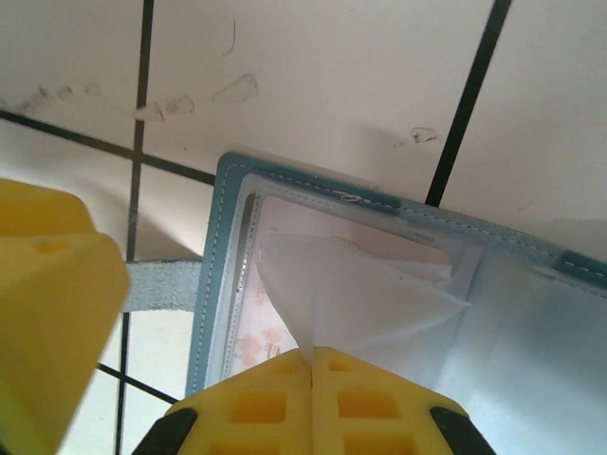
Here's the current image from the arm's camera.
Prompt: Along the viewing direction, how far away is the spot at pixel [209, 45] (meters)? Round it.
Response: 0.11

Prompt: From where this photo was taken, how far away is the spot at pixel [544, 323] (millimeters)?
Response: 103

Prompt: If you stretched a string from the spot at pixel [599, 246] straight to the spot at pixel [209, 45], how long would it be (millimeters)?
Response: 123

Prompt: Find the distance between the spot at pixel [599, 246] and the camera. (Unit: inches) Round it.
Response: 4

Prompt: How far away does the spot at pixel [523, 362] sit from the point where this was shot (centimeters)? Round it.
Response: 11

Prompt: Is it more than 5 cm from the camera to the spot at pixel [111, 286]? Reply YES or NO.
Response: YES

